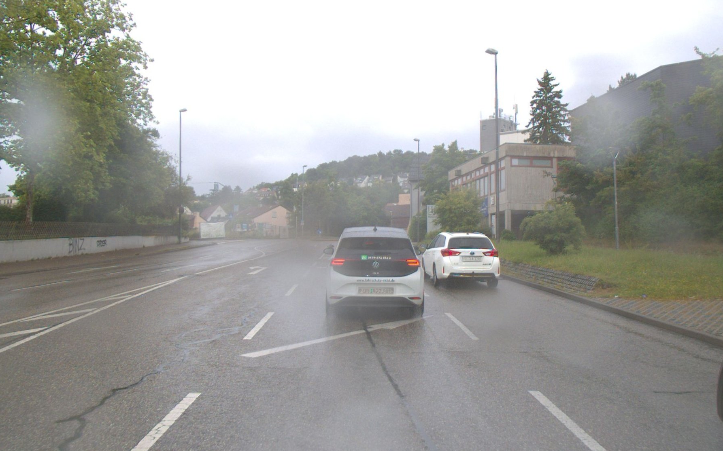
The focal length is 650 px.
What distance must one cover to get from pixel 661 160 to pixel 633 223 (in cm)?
366

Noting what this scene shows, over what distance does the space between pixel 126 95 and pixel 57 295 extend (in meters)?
27.0

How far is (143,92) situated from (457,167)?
30.6 meters

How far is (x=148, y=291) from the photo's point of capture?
52.2ft

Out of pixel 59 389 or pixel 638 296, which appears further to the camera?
pixel 638 296

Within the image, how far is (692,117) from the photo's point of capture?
38837 millimetres

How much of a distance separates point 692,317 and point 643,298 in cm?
272

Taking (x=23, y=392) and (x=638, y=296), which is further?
(x=638, y=296)

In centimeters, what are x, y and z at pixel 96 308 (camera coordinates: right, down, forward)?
(-503, 150, 1250)

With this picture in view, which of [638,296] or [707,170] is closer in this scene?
[638,296]

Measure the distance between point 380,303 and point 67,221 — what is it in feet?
103

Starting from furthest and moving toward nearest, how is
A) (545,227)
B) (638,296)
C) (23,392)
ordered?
(545,227), (638,296), (23,392)

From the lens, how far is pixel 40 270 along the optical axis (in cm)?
2457

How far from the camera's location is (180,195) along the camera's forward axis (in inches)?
2008

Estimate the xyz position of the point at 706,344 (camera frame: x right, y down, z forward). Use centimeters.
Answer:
(483, 159, 906)

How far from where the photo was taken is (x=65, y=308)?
12505 millimetres

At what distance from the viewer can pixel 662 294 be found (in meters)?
14.0

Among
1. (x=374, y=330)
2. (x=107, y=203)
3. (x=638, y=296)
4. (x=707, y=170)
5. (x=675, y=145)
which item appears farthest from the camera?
(x=107, y=203)

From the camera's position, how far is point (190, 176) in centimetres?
5074

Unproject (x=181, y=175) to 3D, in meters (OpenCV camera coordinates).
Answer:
(-14.81, -3.88, 53.95)

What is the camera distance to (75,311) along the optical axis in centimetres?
1238

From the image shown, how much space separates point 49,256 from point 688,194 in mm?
29555

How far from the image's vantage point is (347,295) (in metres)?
10.8
